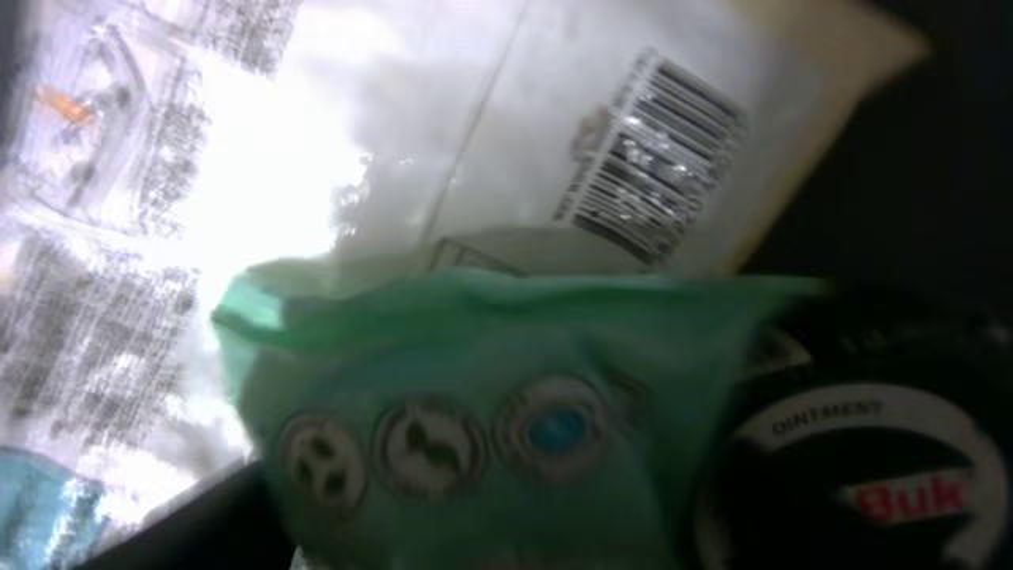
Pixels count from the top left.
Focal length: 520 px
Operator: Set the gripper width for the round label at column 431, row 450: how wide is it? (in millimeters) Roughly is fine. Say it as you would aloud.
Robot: fifteen millimetres
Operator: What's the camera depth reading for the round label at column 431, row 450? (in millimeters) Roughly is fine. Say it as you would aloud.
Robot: sixty-eight millimetres
